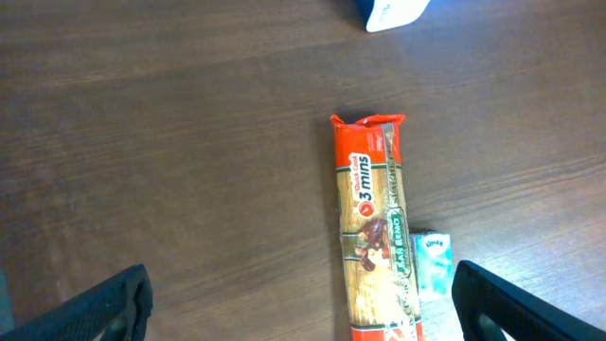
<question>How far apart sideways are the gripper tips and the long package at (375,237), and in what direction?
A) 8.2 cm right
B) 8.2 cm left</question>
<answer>A</answer>
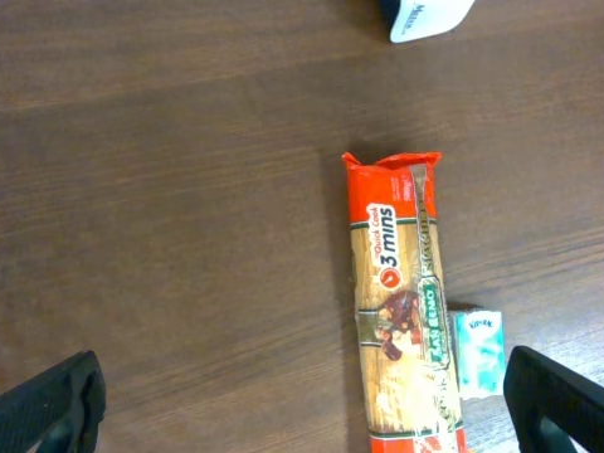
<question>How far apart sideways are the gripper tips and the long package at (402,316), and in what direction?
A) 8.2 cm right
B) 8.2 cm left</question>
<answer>A</answer>
